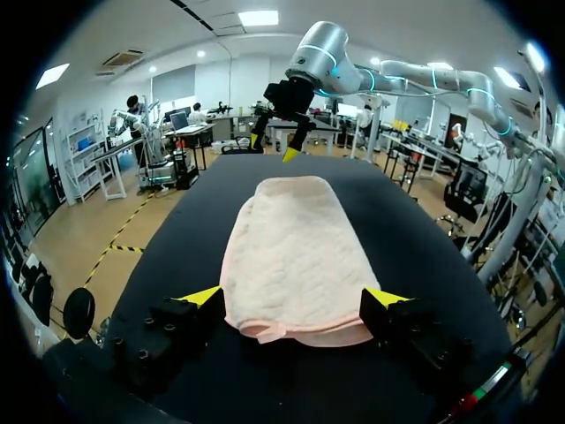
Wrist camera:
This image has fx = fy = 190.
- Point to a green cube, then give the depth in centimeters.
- can't see any green cube
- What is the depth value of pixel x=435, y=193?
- 254.2 cm
